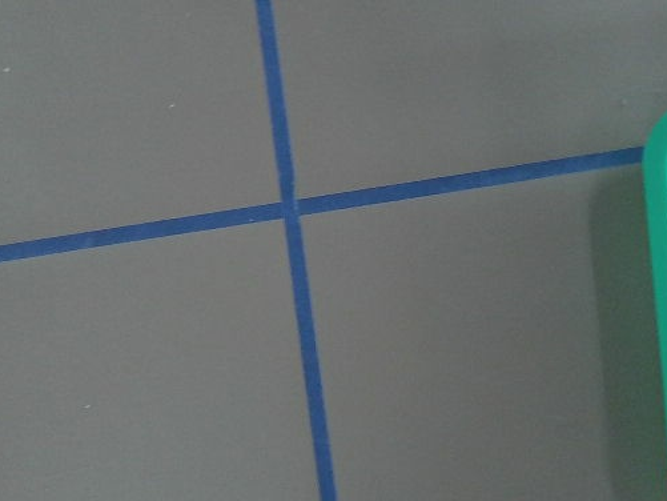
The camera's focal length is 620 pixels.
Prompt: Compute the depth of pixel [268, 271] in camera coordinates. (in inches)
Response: Pixel [268, 271] sits about 14.8 inches away.

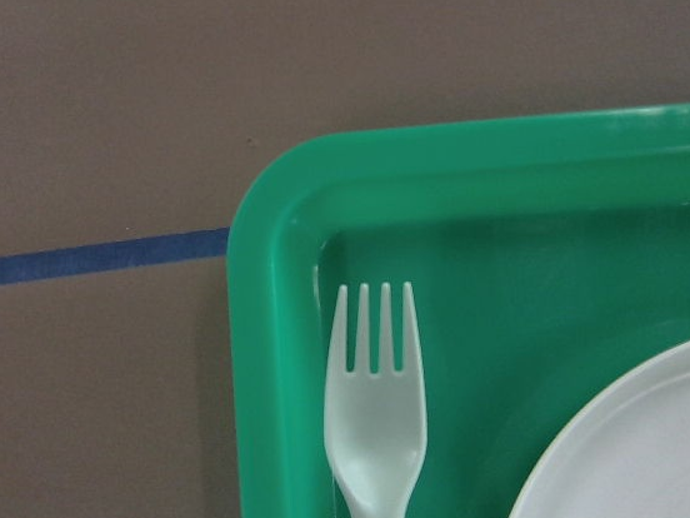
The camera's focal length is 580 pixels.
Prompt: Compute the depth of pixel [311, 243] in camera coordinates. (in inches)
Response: Pixel [311, 243] sits about 7.5 inches away.

